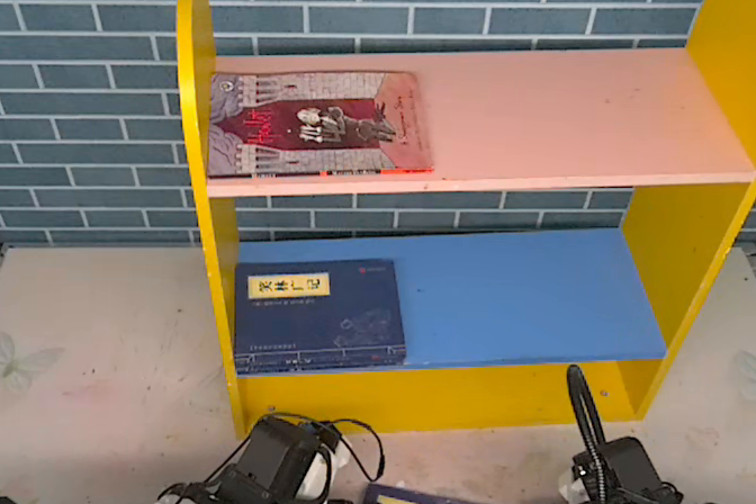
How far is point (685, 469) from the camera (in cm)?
100.7
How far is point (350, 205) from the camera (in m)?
1.233
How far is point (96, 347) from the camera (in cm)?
113.0
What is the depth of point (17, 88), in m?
1.081
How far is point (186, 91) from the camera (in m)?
0.666
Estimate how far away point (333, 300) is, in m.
0.953
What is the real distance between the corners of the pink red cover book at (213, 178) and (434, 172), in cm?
19.5
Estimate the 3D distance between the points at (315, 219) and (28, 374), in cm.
46.4
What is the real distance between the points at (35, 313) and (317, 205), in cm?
43.8
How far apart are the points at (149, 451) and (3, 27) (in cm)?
55.1
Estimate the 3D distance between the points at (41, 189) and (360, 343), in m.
0.590
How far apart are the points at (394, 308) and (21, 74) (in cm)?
57.4
